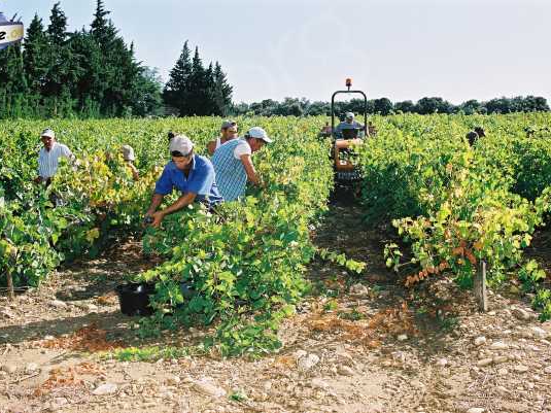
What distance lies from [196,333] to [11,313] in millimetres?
1818

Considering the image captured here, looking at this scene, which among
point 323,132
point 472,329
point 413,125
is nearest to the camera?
point 472,329

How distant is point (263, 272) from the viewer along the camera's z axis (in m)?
4.91

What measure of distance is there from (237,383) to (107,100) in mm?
64675

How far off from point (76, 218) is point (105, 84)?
59204 mm

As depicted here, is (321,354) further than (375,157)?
No

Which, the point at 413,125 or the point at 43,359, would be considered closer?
the point at 43,359

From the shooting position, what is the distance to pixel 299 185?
6.64 m

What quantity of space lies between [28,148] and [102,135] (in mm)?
1706

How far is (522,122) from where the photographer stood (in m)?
23.2

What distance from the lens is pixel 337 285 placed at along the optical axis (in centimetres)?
683

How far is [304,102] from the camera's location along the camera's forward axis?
75.9 meters

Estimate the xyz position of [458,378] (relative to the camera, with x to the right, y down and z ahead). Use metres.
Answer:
(1.25, 1.18, 4.44)

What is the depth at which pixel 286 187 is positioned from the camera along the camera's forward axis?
7.03 m

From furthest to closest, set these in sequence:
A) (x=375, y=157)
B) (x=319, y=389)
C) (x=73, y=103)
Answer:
(x=73, y=103) > (x=375, y=157) > (x=319, y=389)

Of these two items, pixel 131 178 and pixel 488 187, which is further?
pixel 131 178

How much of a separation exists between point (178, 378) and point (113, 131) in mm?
15524

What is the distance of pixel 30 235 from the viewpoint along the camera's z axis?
5977mm

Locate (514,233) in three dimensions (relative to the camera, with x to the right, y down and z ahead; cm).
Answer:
(280, 31, 762)

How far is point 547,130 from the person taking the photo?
552 inches

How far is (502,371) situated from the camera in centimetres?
439

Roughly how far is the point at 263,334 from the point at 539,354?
6.55 feet

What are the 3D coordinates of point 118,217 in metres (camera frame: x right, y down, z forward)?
(-1.88, 0.14, 7.76)
